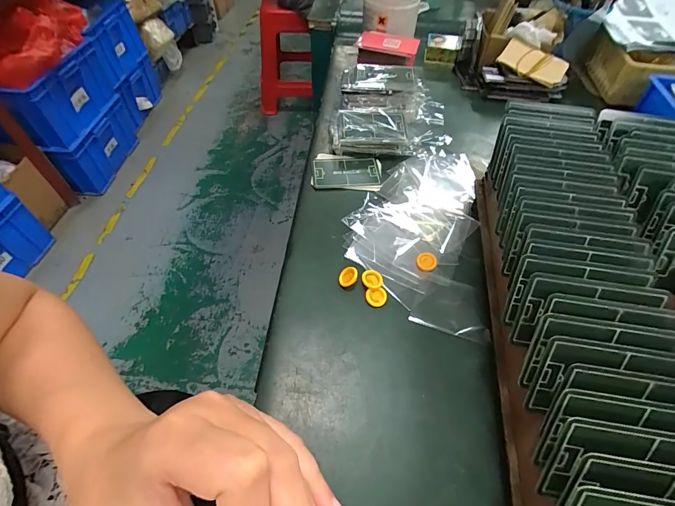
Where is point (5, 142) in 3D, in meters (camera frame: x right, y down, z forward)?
(-1.172, -0.392, 1.210)

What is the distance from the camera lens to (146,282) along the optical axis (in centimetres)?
119.6

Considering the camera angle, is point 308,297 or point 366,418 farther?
point 308,297

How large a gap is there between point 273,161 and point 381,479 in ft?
5.10

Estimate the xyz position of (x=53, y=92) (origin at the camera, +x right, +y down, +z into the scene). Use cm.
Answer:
(-94.1, -53.1, 113.4)

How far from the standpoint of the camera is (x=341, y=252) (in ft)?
1.18

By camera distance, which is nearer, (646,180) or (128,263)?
(646,180)

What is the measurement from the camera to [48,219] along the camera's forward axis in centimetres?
137.0

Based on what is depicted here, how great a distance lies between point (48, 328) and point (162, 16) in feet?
7.76

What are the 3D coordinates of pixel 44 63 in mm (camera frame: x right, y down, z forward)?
(-955, -617, 1117)

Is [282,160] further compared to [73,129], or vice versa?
[282,160]

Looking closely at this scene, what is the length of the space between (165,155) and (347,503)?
5.896ft

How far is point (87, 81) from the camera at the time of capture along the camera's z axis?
1342mm

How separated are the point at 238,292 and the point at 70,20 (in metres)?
1.20

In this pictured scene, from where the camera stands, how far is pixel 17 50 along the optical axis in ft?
3.55

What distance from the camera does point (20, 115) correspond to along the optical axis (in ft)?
3.71

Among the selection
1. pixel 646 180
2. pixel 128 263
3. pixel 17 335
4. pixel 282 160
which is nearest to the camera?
pixel 17 335

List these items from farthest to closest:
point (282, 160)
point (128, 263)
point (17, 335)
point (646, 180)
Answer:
1. point (282, 160)
2. point (128, 263)
3. point (646, 180)
4. point (17, 335)

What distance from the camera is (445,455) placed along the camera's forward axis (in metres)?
0.25

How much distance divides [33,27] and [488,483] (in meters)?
1.64

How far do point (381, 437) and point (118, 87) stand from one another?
6.005 ft

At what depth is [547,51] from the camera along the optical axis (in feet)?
1.75

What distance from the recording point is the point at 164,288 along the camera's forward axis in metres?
1.20
